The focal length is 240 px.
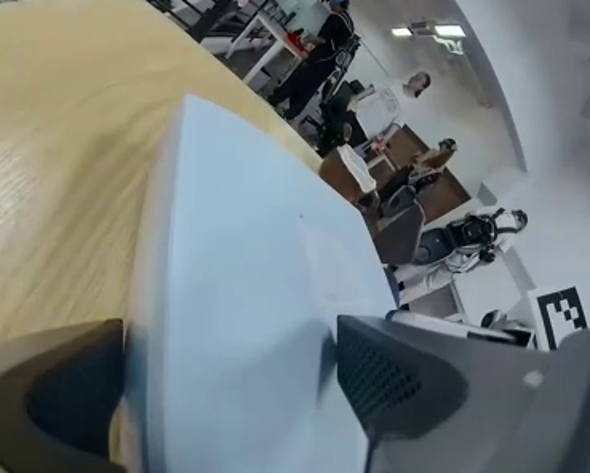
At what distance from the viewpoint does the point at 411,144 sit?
16.196 feet

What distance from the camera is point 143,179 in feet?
0.505

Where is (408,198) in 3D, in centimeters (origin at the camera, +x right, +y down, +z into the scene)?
(170.6, -52.7, 355.0)

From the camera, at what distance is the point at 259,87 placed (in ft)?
8.885

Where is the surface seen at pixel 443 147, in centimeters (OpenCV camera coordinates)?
(210.3, -115.6, 308.3)

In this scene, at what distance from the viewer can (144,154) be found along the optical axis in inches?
6.42

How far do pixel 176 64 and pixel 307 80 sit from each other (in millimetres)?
2765

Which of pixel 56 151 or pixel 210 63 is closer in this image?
pixel 56 151

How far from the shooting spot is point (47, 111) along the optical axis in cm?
10.0

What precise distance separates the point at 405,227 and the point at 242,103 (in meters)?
1.335

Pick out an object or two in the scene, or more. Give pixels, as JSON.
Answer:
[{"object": "folder", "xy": [247, 329]}]

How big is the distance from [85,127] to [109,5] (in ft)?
0.890

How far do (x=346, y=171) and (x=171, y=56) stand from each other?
1.091 feet

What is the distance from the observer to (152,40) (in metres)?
0.230

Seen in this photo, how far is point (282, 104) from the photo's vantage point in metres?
2.807

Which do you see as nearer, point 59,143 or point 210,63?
point 59,143

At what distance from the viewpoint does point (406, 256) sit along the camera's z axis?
1.314 metres
